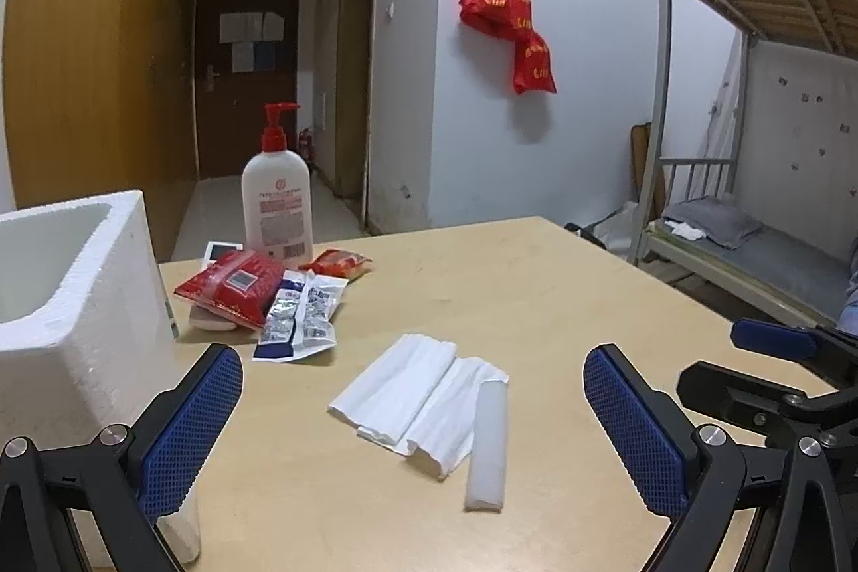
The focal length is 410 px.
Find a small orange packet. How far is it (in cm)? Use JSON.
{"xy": [337, 262], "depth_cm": 44.9}
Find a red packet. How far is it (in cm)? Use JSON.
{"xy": [230, 284], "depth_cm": 34.7}
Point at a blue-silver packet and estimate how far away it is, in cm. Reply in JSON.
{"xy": [300, 317], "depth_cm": 36.0}
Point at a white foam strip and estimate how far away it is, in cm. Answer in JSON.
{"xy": [487, 450], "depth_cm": 23.8}
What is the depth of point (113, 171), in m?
1.287
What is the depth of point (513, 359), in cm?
34.5
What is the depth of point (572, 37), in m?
1.789
